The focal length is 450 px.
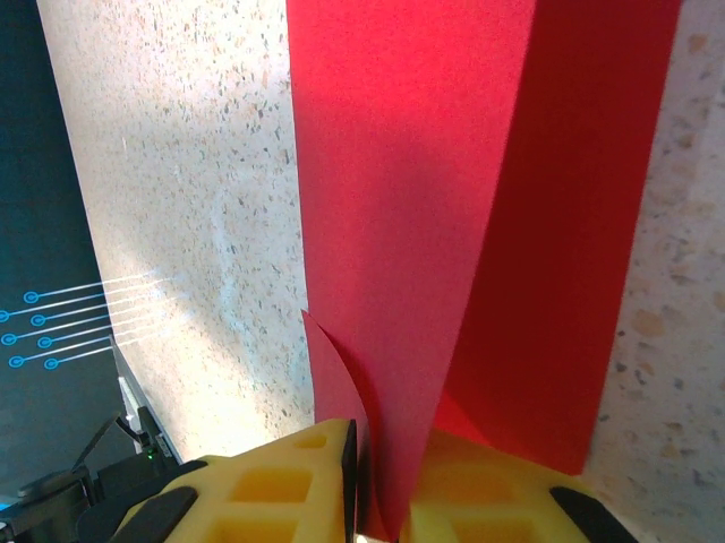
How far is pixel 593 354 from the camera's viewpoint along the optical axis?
7.3 centimetres

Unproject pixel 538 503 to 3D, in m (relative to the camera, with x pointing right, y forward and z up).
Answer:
(0.023, 0.057, -0.030)

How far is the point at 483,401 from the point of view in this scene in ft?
0.284

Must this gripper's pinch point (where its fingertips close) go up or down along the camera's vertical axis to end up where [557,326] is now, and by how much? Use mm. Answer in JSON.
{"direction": "up", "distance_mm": 26}

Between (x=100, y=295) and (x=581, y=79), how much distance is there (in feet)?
2.513

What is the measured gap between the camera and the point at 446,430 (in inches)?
3.66

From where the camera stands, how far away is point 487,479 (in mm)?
66

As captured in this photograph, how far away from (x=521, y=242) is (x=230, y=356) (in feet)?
0.630

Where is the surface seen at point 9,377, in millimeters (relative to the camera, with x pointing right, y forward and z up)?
(-523, 647, -149)

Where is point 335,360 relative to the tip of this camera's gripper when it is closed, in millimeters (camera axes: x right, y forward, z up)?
(-10, 36, 10)

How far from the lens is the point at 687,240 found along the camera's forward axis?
0.060 metres

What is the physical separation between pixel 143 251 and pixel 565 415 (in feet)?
1.157

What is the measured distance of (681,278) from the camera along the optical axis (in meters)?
0.062

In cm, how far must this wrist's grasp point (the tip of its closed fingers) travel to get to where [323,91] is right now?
8.4

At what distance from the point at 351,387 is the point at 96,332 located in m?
0.721

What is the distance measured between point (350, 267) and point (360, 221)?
0.55 inches

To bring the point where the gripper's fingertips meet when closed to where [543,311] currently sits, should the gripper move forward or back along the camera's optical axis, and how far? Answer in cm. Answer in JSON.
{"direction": "back", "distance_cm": 1.8}

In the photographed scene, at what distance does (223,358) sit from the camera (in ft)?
0.801

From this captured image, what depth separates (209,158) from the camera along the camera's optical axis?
0.194 metres

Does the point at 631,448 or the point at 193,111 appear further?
the point at 193,111

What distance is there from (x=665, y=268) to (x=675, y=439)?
2.7cm

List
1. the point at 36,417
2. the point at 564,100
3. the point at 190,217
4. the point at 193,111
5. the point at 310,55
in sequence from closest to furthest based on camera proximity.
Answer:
the point at 564,100 → the point at 310,55 → the point at 193,111 → the point at 190,217 → the point at 36,417

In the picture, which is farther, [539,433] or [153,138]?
[153,138]

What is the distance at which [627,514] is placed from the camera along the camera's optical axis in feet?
0.250

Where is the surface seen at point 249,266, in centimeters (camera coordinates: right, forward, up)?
(-4.8, 18.5, 0.4)

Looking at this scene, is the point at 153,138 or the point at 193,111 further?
the point at 153,138

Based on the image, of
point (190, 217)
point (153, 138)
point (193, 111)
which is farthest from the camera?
point (153, 138)
